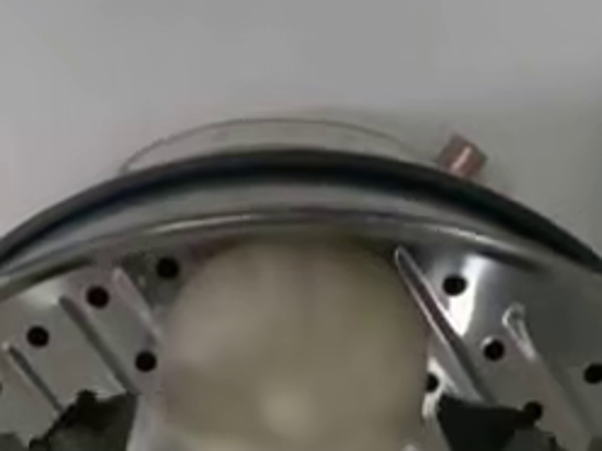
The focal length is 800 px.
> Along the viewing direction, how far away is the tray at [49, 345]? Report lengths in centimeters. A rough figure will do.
approx. 24 centimeters
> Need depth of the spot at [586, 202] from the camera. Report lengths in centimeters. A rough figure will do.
approx. 40 centimeters
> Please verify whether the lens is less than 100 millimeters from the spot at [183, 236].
no
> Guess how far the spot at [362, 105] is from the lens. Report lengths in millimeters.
approx. 378 millimeters
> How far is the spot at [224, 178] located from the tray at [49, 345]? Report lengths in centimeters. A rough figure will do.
approx. 9 centimeters
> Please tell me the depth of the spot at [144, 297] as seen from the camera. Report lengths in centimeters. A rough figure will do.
approx. 24 centimeters
